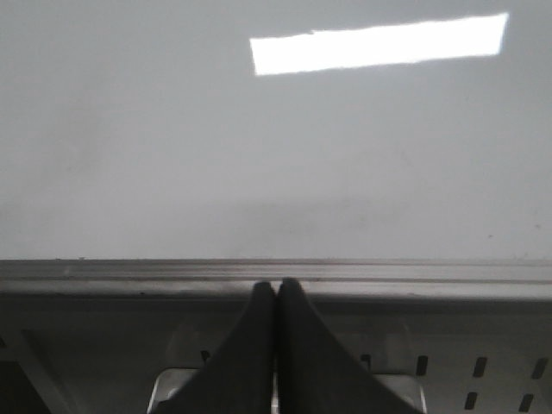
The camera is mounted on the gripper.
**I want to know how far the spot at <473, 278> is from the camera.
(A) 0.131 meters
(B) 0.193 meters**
B

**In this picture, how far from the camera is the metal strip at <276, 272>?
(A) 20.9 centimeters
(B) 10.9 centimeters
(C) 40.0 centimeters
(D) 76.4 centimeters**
A

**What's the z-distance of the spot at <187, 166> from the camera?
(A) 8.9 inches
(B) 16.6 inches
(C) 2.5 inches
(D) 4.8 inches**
A

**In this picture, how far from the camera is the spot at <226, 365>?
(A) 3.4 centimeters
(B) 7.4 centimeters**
B

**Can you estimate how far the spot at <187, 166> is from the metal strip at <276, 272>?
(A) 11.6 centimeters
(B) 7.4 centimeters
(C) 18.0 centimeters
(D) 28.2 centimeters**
B

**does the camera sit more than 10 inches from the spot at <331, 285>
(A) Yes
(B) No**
B

